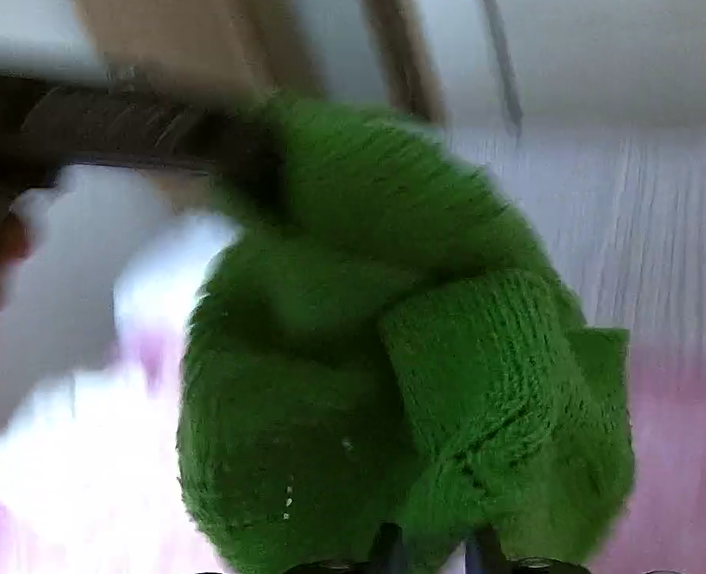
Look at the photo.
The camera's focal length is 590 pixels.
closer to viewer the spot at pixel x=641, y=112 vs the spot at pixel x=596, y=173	The spot at pixel x=596, y=173
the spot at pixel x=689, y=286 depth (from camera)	64 cm
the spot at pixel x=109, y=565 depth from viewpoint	77 cm
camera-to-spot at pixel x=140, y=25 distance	152 cm
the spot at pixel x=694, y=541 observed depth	47 cm
